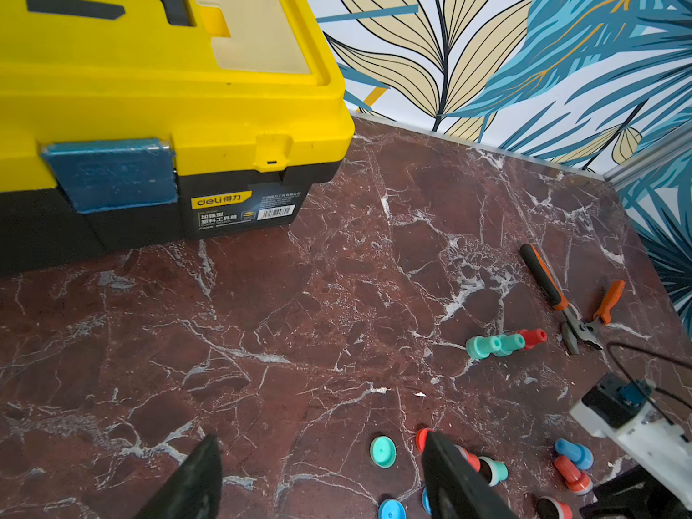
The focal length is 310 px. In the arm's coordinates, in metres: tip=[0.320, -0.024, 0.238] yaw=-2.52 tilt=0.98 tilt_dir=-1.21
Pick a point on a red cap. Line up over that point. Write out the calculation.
Red cap: pixel (534, 336)
Where the gripper would land: (237, 440)
Error right in the picture ~ 0.373 m
Error up in the picture ~ 0.113 m
Picture right, in the arm's axes = (cos(yaw), sin(yaw)) = (cos(-2.52), sin(-2.52)) = (-0.813, -0.582)
Picture up, in the arm's axes = (-sin(yaw), cos(yaw)) = (0.582, -0.813)
Move = error right * picture right + error up * picture up = 0.373 * (-0.813, -0.582) + 0.113 * (0.582, -0.813) = (-0.237, -0.309) m
New position = tip + move = (0.320, -0.024) + (-0.237, -0.309) = (0.083, -0.333) m
Distance to move = sqrt((-0.237)**2 + (-0.309)**2) = 0.389 m
Lined up before the move (within 0.02 m)? 0.389 >= 0.02, so no
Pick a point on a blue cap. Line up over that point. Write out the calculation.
Blue cap: pixel (392, 513)
Where the gripper would land: (237, 440)
Error right in the picture ~ 0.156 m
Error up in the picture ~ -0.061 m
Picture right, in the arm's axes = (cos(yaw), sin(yaw)) = (cos(-2.52), sin(-2.52)) = (-0.813, -0.582)
Picture up, in the arm's axes = (-sin(yaw), cos(yaw)) = (0.582, -0.813)
Move = error right * picture right + error up * picture up = 0.156 * (-0.813, -0.582) + (-0.061) * (0.582, -0.813) = (-0.162, -0.041) m
New position = tip + move = (0.320, -0.024) + (-0.162, -0.041) = (0.158, -0.065) m
Distance to move = sqrt((-0.162)**2 + (-0.041)**2) = 0.167 m
Lined up before the move (within 0.02 m)? 0.167 >= 0.02, so no
